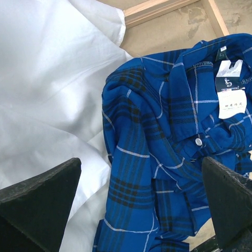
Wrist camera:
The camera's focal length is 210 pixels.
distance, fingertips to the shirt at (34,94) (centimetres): 19.6
